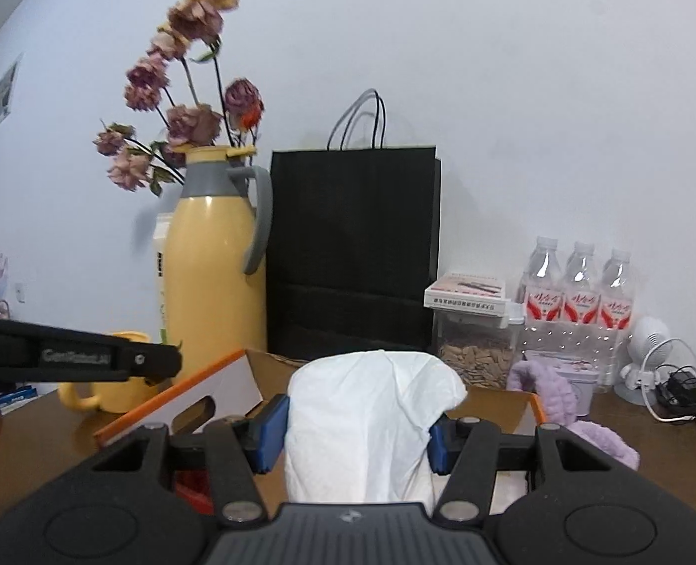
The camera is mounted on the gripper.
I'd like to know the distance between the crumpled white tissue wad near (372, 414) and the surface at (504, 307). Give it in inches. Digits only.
13.4
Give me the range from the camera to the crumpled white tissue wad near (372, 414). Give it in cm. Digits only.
10.9
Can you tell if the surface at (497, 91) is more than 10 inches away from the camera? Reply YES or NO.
YES
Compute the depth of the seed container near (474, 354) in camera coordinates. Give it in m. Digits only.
0.451
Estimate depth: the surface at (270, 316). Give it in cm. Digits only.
56.7
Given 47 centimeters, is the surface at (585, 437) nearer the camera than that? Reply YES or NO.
YES
